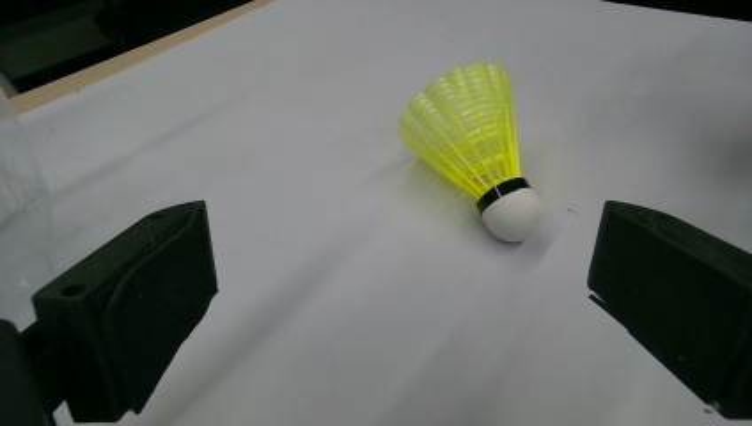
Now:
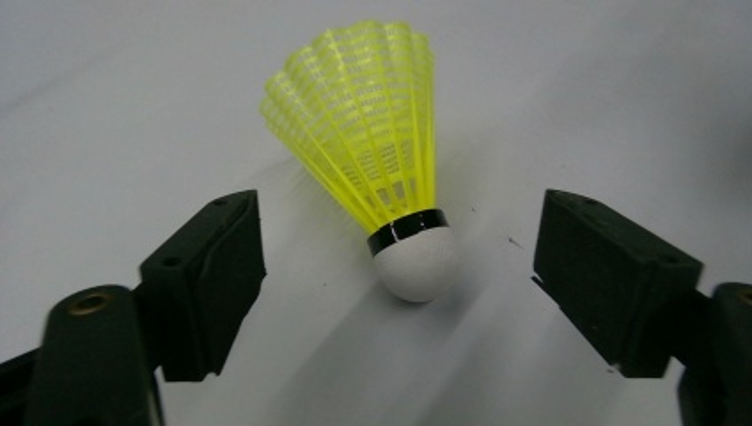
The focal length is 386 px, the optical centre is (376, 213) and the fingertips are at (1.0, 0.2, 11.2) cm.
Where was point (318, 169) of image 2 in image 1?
[442, 156]
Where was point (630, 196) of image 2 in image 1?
[650, 184]
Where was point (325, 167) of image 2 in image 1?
[449, 153]
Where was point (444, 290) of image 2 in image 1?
[532, 231]
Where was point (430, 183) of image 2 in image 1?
[517, 162]
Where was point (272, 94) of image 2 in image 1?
[412, 108]
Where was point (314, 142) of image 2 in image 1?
[443, 137]
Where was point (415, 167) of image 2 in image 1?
[509, 152]
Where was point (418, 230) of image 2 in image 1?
[514, 189]
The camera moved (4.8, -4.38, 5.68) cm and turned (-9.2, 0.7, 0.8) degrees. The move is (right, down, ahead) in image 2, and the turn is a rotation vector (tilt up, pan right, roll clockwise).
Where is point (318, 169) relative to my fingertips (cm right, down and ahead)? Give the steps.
In image 1: (442, 156)
Lens distortion: small
With the camera's turn undone = (442, 156) rotated by (9.2, -0.7, -0.8) degrees = (438, 90)
Parallax in x = 438 - 318 = 120 px
Pixels from centre = 438 - 376 = 62 px
Depth = (focal length * move right - pixels from centre * move ahead) / parallax = (386 * 4.8 - 62 * 5.68) / 120 = (1852.8 - 352.16) / 120 = 1500.64 / 120 = 12.5 cm
Right of the camera = (x - centre x) * depth / focal length = (318 - 376) * 12.5 / 386 = -1.9 cm
Down from the camera = (y - centre y) * depth / focal length = (169 - 213) * 12.5 / 386 = -1.4 cm
Offset = (right, down, depth) - fingertips = (-1.9, -1.4, 12.5) - (1.0, 0.2, 11.2) = (-2.9, -1.6, 1.3) cm
Between the fingers? no
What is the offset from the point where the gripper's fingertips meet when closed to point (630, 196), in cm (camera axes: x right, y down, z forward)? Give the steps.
In image 1: (650, 184)
Lens distortion: small
With the camera's turn undone = (650, 184) rotated by (9.2, -0.7, -0.8) degrees = (649, 117)
Parallax in y = 117 - 196 = -79 px
Pixels from centre = 117 - 213 = -96 px
Depth = (focal length * move down - pixels from centre * move ahead) / parallax = (386 * (-4.38) - (-96) * 5.68) / (-79) = (-1690.68 - (-545.28)) / (-79) = -1145.4 / (-79) = 14.5 cm
Right of the camera = (x - centre x) * depth / focal length = (630 - 376) * 14.5 / 386 = 9.5 cm
Down from the camera = (y - centre y) * depth / focal length = (196 - 213) * 14.5 / 386 = -0.6 cm
Offset = (right, down, depth) - fingertips = (9.5, -0.6, 14.5) - (1.0, 0.2, 11.2) = (8.5, -0.8, 3.3) cm
Between the fingers? no
